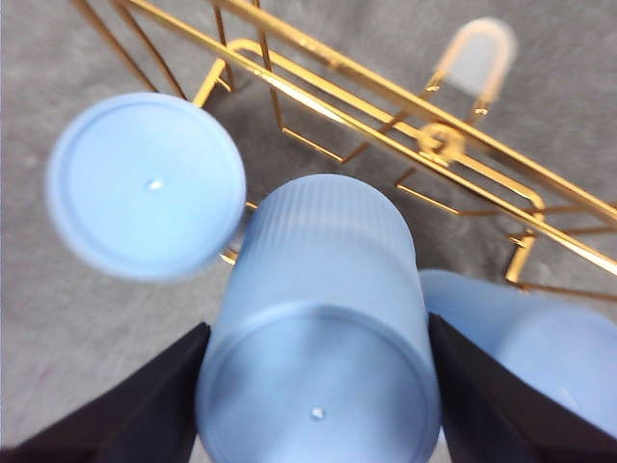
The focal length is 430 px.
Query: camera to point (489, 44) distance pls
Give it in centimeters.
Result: It's roughly 13.9 cm from the lens.
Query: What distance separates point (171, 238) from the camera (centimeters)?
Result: Estimated at 12.5 cm.
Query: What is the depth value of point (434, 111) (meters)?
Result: The depth is 0.114 m.
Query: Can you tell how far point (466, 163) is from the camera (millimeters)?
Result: Around 282 mm.
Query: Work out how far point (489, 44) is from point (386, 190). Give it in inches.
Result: I get 5.8 in.
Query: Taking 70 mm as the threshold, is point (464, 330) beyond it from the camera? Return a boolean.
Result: True
